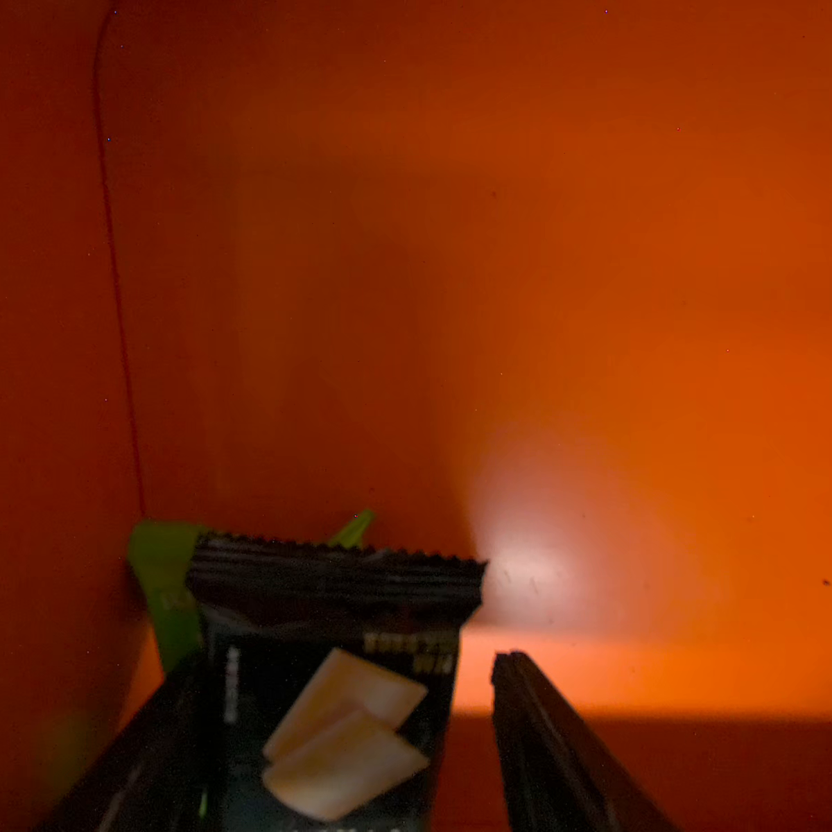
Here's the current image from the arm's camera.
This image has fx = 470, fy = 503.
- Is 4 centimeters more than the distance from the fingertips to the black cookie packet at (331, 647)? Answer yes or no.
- Yes.
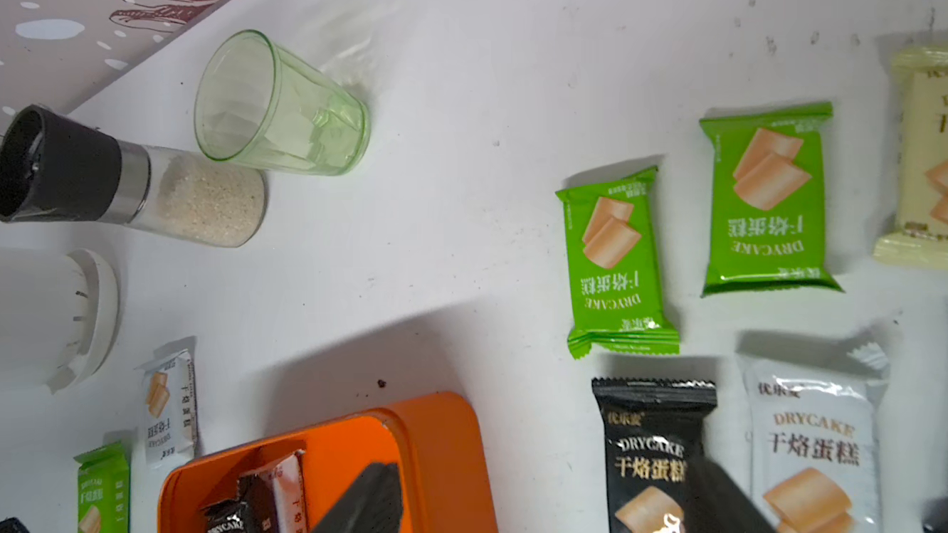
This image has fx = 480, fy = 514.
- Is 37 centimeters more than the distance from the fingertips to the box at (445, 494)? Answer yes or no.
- Yes.
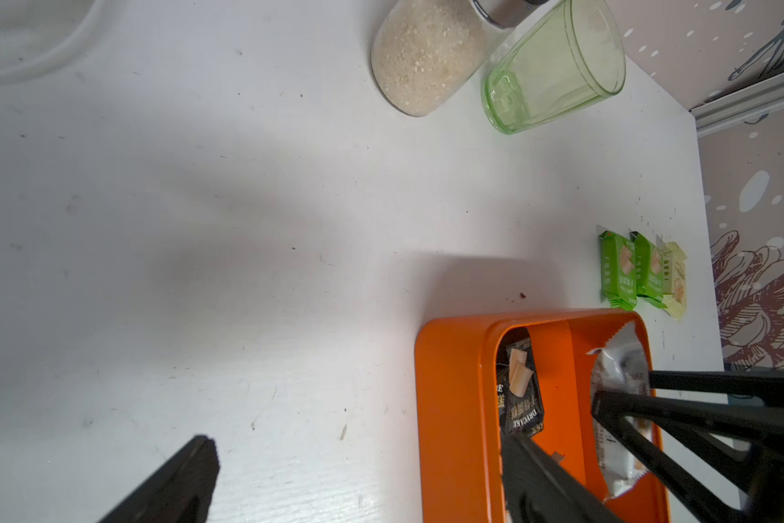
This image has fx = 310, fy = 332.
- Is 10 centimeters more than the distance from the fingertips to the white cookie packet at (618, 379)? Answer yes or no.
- No.
